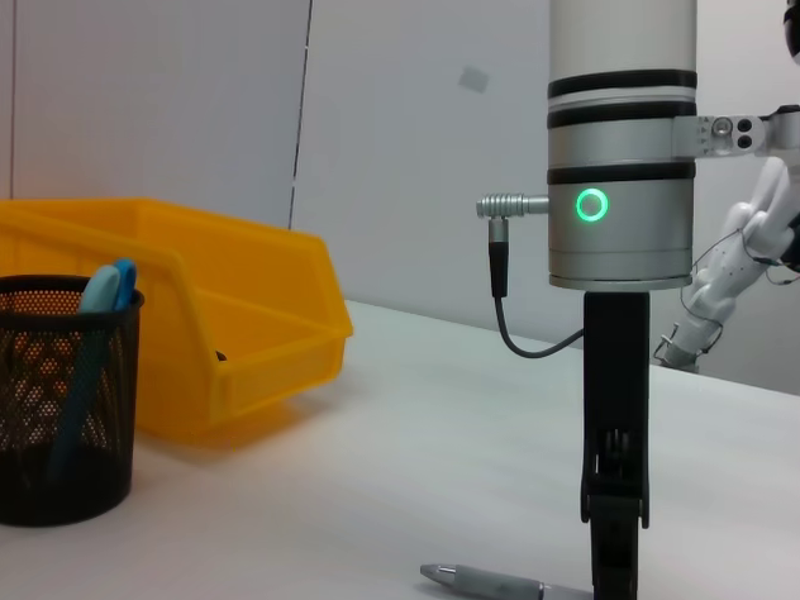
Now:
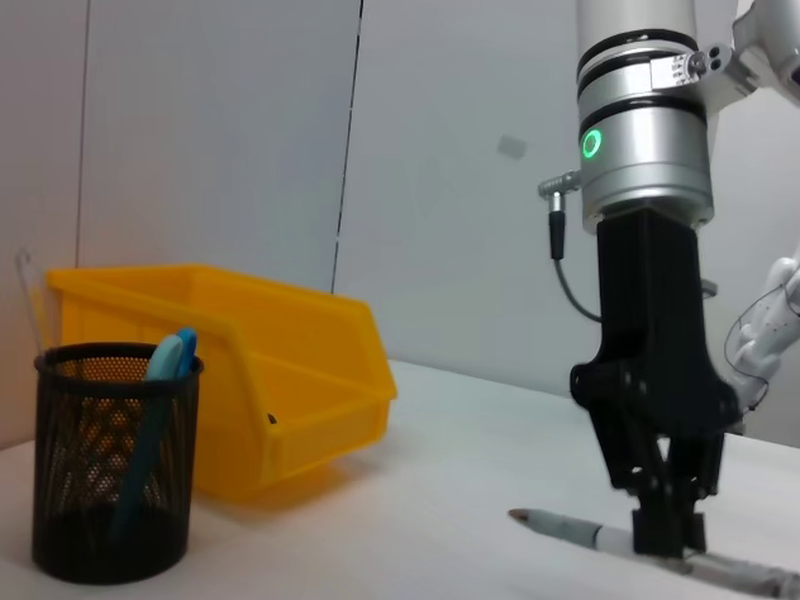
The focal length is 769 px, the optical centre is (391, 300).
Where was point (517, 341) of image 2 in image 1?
[476, 281]
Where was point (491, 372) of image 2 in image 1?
[450, 313]
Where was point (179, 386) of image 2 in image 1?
[116, 319]
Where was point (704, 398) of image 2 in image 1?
moved
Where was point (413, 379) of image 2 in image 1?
[371, 319]
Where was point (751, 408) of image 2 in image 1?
[704, 350]
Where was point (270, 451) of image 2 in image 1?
[218, 389]
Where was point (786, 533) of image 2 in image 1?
[737, 469]
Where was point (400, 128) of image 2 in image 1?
[359, 58]
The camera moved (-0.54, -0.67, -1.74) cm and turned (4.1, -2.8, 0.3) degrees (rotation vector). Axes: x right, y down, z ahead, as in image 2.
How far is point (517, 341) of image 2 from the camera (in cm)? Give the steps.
Same point in image 1: (476, 281)
Lens distortion: small
Corrected for the turn = (476, 281) rotated by (-4.1, 2.8, -0.3) degrees = (514, 336)
Shift in y = 336 - 341 = -5 px, too small to triangulate
Depth ≈ 87.3 cm
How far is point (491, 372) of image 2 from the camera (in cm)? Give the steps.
Same point in image 1: (450, 313)
Lens distortion: small
Corrected for the turn = (450, 313) rotated by (-4.1, 2.8, -0.3) degrees = (488, 368)
Shift in y = 368 - 372 = -4 px, too small to triangulate
Depth ≈ 88.8 cm
